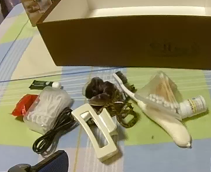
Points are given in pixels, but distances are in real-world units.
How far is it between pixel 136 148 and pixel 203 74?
190 mm

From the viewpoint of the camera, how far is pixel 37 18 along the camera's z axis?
2.078ft

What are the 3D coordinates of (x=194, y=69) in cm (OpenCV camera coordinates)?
(16.6, -3.2, 38.9)

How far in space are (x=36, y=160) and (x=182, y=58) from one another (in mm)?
312

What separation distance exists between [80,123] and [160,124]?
0.118m

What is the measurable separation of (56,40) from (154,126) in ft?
0.826

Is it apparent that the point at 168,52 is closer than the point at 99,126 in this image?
No

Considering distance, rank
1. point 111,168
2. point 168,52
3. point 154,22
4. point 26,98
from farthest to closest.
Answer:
point 26,98, point 168,52, point 154,22, point 111,168

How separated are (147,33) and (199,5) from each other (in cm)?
27.4

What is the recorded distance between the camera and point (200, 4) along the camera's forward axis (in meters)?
0.516

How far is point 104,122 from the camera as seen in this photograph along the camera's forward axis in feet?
1.042

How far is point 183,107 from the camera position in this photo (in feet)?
1.020

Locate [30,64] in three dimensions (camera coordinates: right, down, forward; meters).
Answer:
(-0.188, -0.055, 0.524)

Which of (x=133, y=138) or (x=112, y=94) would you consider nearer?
(x=133, y=138)

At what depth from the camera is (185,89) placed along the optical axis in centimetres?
36.2

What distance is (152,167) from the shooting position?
0.938 feet

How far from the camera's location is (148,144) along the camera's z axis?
1.023 feet

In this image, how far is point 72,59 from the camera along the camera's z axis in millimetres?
458

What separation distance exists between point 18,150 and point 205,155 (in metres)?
0.314

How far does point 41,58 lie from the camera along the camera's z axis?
53.0cm

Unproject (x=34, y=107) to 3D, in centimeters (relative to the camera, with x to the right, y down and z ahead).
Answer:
(-13.2, 3.7, 39.0)

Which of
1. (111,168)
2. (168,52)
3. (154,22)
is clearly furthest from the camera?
(168,52)
